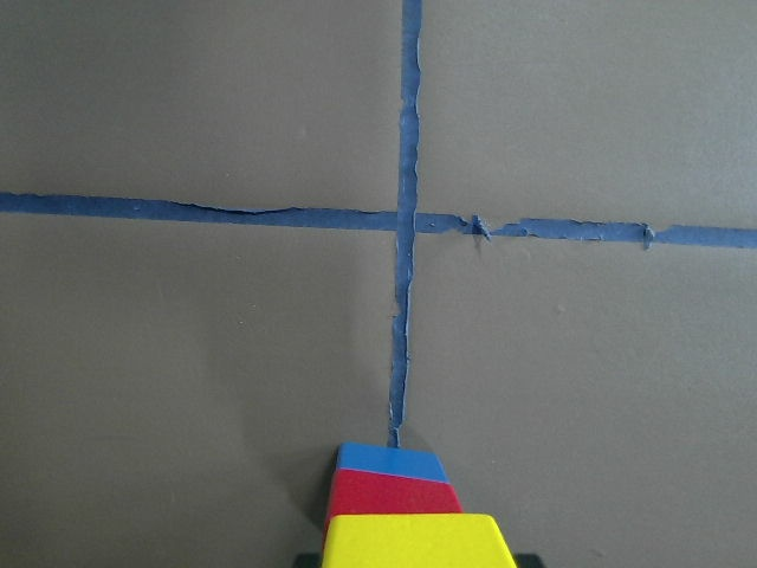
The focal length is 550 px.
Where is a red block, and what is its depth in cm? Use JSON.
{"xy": [358, 491], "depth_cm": 22.0}
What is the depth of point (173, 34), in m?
0.275
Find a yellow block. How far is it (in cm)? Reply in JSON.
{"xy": [455, 539], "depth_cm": 15.7}
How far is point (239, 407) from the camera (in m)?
0.274
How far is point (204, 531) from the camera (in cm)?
27.3
